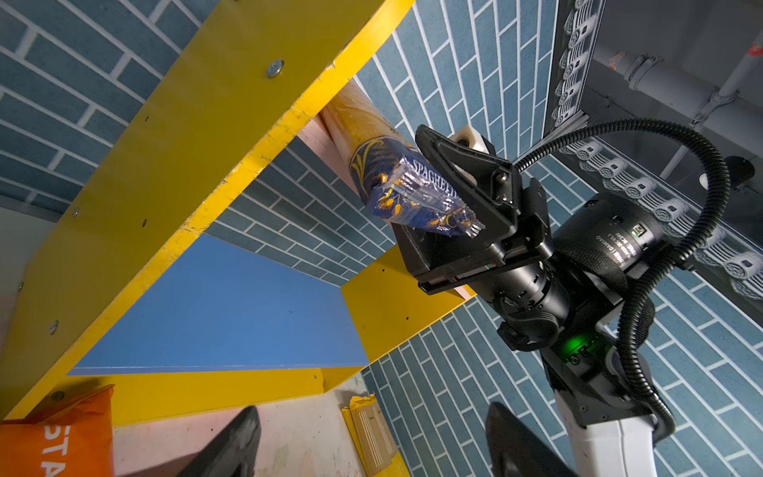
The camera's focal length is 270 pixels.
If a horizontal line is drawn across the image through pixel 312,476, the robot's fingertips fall above it.
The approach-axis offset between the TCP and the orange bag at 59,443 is 0.083 meters.
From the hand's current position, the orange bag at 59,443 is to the left.
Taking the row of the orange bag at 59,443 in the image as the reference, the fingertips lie above it.
